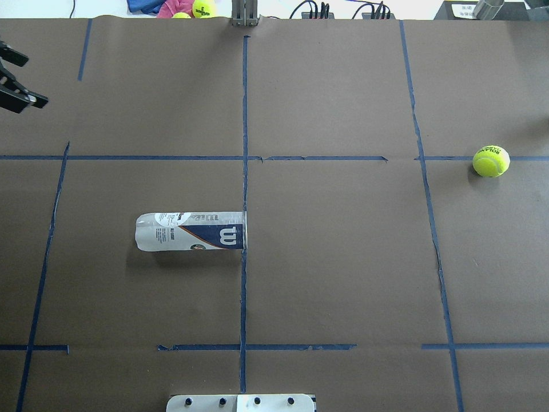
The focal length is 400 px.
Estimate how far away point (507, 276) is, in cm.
80.8
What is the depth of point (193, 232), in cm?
75.9
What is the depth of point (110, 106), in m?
0.94
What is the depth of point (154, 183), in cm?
87.3
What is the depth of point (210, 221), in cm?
77.0
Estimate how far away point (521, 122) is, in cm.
93.5
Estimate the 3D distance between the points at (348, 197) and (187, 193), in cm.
34.9
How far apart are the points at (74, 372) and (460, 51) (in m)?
1.13
